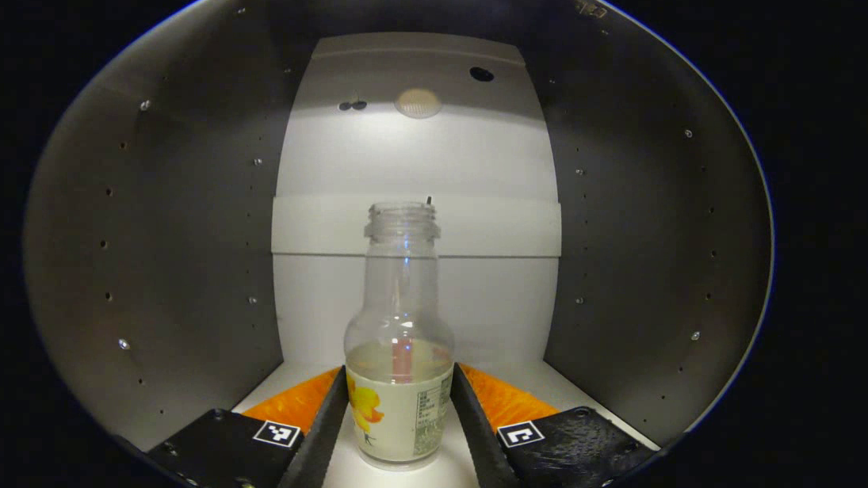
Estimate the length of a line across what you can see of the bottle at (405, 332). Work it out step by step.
Actual size ~ 5.0 cm
Opposite edges: (344, 335), (448, 331)
Size in pixels = sqrt((448 - 344)**2 + (335 - 331)**2) = 104 px
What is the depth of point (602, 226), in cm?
17.8
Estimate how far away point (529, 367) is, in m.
0.254
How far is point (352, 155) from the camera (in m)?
0.249
